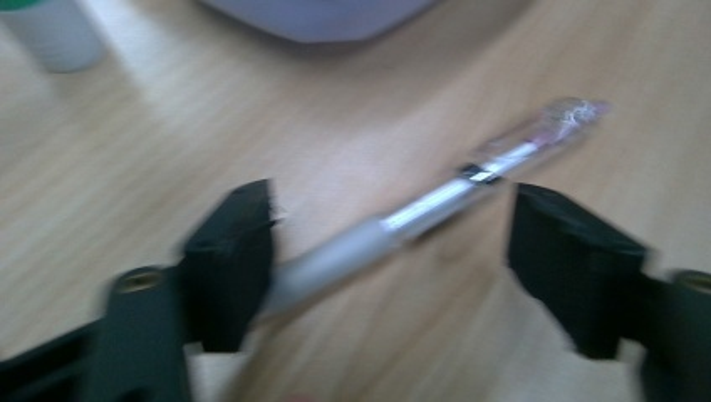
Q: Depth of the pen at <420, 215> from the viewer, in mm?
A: 108 mm
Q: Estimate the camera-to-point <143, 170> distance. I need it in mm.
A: 117 mm
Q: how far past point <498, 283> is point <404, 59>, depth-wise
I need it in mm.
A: 36 mm
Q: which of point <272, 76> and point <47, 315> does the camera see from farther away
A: point <272, 76>
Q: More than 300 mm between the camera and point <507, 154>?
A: nope
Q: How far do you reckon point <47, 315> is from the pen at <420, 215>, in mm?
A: 106 mm
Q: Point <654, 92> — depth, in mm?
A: 146 mm
